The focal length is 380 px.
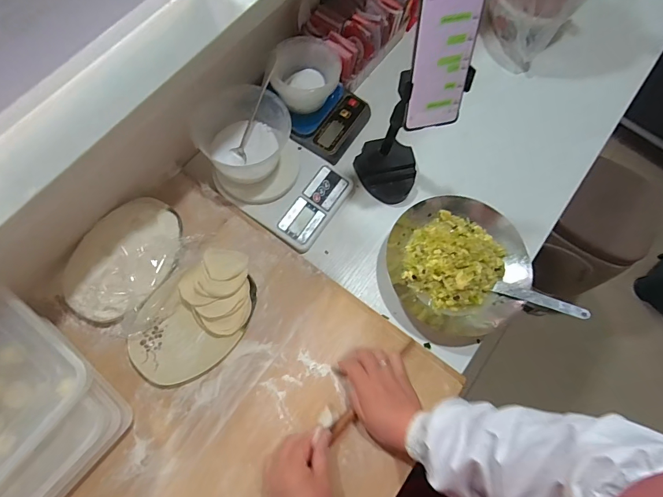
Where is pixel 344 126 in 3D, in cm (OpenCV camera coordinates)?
(2.0, -21.9, 69.5)

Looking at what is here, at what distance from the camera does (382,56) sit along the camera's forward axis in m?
0.762

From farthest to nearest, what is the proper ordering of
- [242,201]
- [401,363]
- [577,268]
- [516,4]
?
[577,268] → [516,4] → [242,201] → [401,363]

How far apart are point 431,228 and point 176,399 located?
0.462 m

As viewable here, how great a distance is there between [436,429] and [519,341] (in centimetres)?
148.0

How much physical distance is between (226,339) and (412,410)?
277 millimetres

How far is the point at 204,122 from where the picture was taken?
21.66 inches

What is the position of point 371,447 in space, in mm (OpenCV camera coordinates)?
(54, 276, 527)

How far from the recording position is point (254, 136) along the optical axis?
2.110 ft

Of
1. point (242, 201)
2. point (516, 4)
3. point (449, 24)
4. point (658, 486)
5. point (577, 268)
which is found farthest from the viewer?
point (577, 268)

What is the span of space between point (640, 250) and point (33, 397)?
1.408 m

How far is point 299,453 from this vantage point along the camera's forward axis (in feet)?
1.500

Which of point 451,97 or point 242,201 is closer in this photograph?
point 451,97

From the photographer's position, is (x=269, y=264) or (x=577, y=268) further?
(x=577, y=268)

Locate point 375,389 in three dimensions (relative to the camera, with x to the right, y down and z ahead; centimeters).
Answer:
(5.7, 19.1, 51.4)

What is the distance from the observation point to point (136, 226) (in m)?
0.567

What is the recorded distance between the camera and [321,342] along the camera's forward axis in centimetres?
56.4

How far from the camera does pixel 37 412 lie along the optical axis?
0.392 m

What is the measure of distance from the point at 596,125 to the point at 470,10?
1.589 feet

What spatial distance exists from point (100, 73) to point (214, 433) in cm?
46.0

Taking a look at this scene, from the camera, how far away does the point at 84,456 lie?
0.414 meters

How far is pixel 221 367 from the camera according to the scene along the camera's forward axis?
542 mm
